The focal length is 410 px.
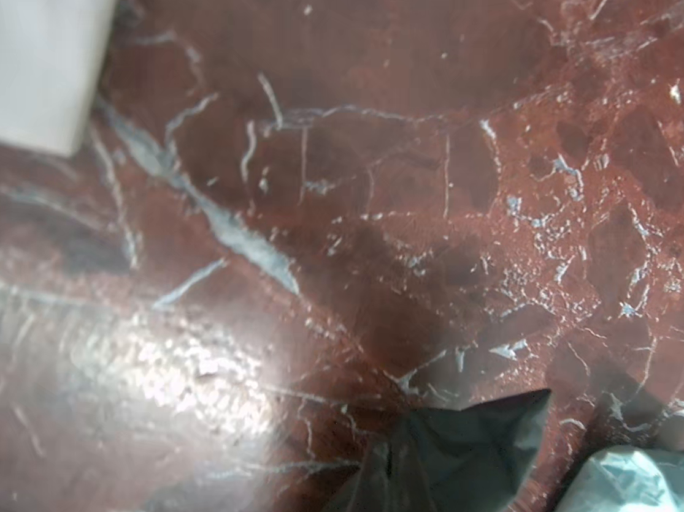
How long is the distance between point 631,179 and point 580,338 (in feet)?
0.214

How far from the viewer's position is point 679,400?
20.0cm

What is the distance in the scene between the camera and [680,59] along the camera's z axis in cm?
13.4

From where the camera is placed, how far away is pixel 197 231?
0.116m

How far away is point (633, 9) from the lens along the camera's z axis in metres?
0.123

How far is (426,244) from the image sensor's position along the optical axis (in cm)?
13.4

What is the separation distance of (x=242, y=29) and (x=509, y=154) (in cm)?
8.9

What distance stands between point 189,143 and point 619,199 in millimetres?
153

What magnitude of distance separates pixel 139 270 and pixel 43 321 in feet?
0.082

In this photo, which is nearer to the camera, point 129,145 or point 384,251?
point 129,145

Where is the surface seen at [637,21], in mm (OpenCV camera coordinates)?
(102, -76, 125)

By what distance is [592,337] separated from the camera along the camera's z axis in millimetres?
169

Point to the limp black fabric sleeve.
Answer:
(445, 451)

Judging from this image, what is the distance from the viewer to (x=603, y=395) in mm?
183

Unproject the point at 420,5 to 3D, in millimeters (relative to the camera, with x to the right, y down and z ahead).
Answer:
(22, -66, 109)

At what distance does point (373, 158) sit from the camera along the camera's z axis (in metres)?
0.120

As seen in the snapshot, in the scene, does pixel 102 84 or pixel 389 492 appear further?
pixel 102 84

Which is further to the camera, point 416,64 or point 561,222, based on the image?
point 561,222
